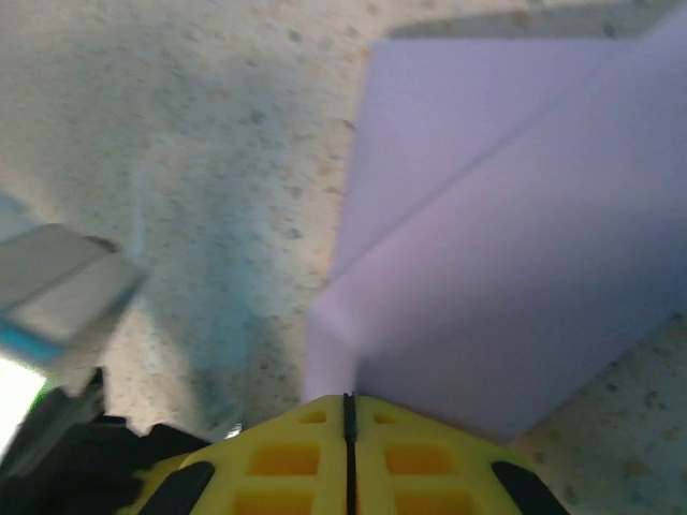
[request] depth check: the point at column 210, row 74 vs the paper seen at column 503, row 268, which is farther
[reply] the point at column 210, row 74
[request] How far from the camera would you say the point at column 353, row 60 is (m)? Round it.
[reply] approximately 0.10m
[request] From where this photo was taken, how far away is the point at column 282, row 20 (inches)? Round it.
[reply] approximately 5in
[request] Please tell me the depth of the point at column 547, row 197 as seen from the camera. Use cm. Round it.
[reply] approximately 6cm
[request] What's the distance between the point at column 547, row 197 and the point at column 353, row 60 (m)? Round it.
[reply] approximately 0.06m
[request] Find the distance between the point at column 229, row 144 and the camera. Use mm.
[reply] approximately 139mm
